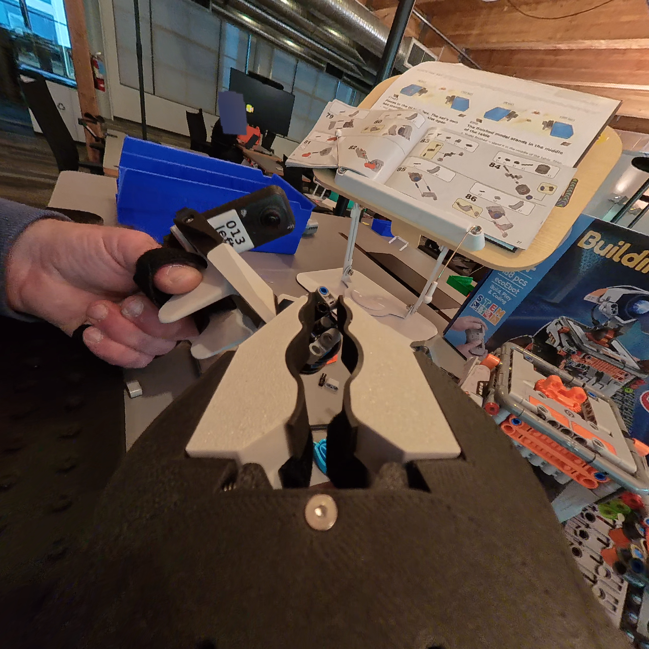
> What's the distance from my viewpoint to the spot at (459,34)? Reply in plain English.
The spot at (459,34) lies at roughly 169.9 inches from the camera.
> Does the spot at (165,228) appear closer to the camera than the spot at (603,63) in this picture? Yes or no?
yes
> What's the range from the camera to the spot at (38,156)? Reply in plain English.
From the viewpoint of this photo, the spot at (38,156) is 126.2 inches away.
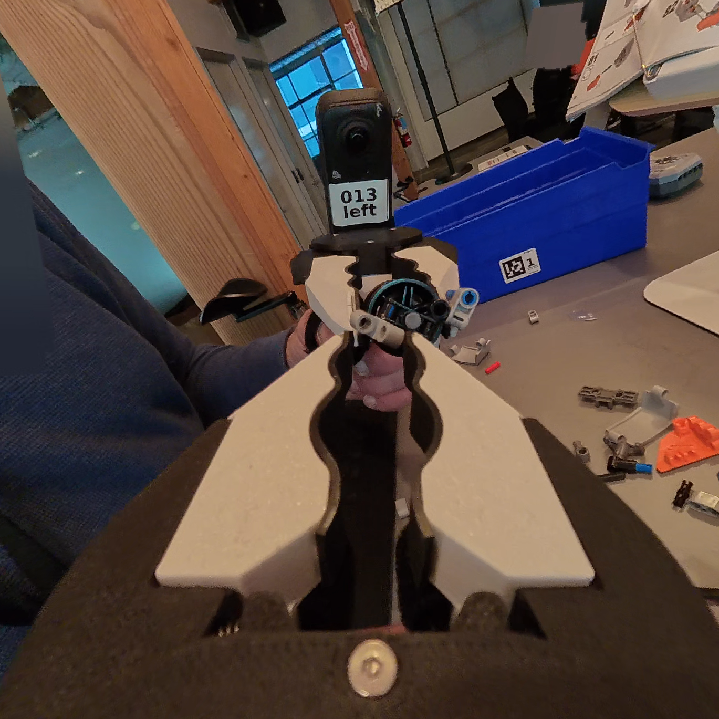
> What's the distance from my viewpoint to the spot at (113,588)? Reply in plain English.
The spot at (113,588) lies at roughly 2.4 inches from the camera.
> Does the spot at (359,520) appear closer to the camera than the spot at (183,150) in this picture? Yes or no?
yes
> What's the range from the camera to the spot at (49,519)? Reply in plain English.
From the viewpoint of this photo, the spot at (49,519) is 8.6 inches away.
